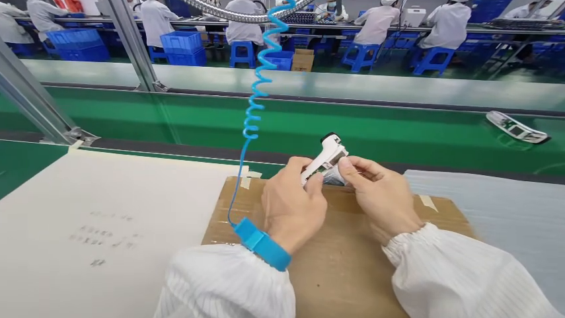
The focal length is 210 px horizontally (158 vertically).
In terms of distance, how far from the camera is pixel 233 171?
0.384m

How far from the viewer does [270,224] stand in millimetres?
244

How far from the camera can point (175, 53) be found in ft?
8.887

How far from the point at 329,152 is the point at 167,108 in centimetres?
73.2

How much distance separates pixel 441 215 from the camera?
0.369m

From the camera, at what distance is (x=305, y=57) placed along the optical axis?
8.371ft

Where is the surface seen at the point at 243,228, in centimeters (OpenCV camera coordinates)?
(-4.1, 9.0, 22.1)

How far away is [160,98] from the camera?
2.253 ft

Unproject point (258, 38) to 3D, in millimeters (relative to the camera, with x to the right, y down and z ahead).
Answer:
(-355, -2422, 2744)

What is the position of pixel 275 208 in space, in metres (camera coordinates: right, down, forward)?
(-0.010, 0.071, 0.248)

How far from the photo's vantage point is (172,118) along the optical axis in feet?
2.602

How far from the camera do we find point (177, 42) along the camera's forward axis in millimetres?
2525

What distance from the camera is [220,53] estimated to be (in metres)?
4.404
